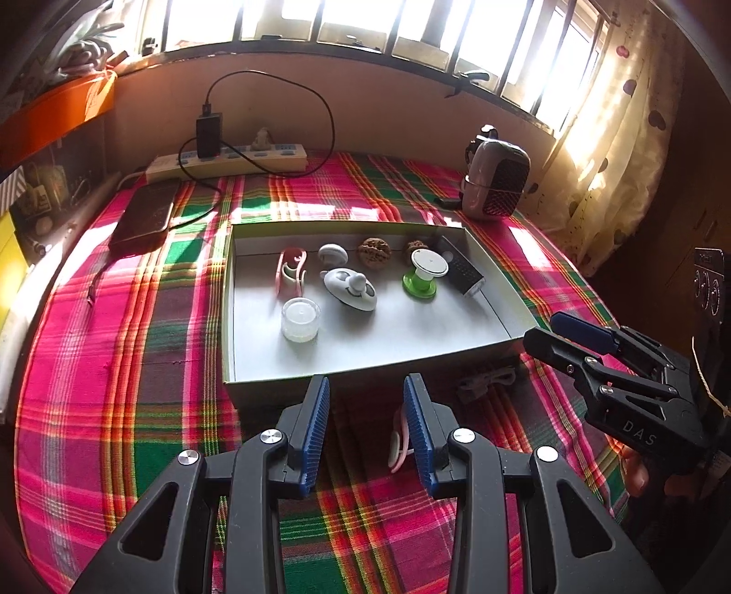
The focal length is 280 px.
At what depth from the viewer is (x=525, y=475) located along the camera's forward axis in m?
0.061

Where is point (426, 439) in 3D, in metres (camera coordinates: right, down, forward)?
(0.018, 0.039, 0.077)

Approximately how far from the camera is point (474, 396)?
0.619ft

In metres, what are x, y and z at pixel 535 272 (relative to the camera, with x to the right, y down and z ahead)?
(0.243, -0.055, 0.348)

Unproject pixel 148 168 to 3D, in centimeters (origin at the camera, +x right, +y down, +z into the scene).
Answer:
(-32.8, -21.5, 29.1)

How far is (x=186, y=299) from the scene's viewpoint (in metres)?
0.196

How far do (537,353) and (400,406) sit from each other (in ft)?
0.313

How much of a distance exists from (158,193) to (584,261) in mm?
1072

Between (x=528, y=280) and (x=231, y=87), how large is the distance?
0.566 metres

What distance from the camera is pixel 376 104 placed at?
435 mm

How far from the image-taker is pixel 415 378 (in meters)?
0.113

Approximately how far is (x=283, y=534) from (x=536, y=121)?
884mm

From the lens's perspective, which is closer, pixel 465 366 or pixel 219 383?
pixel 219 383

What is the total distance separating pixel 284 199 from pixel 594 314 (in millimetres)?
469

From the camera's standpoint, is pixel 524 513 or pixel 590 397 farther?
pixel 590 397

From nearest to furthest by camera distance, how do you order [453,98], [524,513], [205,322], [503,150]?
[524,513] < [205,322] < [503,150] < [453,98]

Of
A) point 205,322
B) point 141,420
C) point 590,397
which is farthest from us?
point 205,322

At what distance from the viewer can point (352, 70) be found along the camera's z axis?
36.9 cm

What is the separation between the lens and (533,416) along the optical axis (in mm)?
192

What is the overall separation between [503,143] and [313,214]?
291 mm

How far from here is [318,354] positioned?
191mm

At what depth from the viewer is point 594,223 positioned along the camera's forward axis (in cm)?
59.1

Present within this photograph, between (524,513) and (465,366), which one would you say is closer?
(524,513)
